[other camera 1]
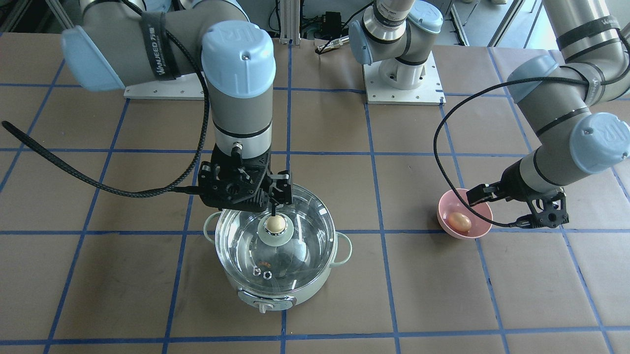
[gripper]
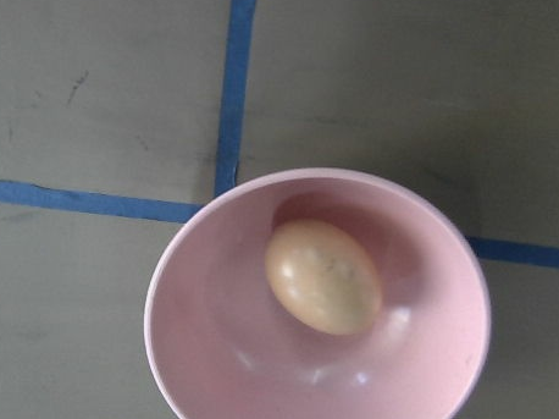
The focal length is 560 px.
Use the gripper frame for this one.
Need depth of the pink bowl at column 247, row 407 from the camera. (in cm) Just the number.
26.0
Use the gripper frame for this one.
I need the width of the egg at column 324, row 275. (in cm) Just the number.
5.6
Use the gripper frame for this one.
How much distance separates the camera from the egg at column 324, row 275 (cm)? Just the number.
23.9
